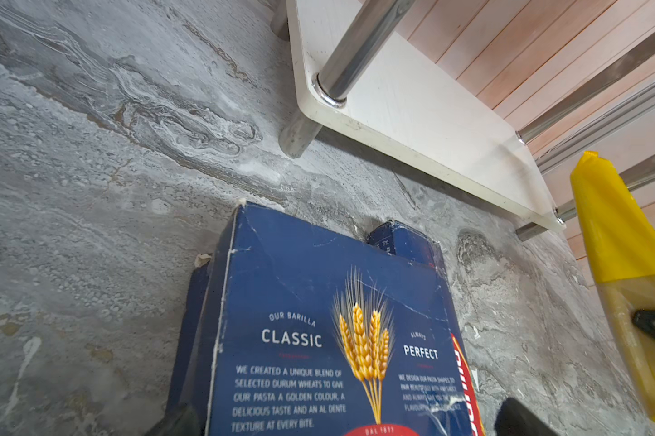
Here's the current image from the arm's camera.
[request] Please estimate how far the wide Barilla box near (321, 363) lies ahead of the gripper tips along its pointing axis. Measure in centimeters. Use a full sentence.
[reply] The wide Barilla box near (321, 363) lies ahead of the gripper tips, along the gripper axis, by 3.2 centimeters.
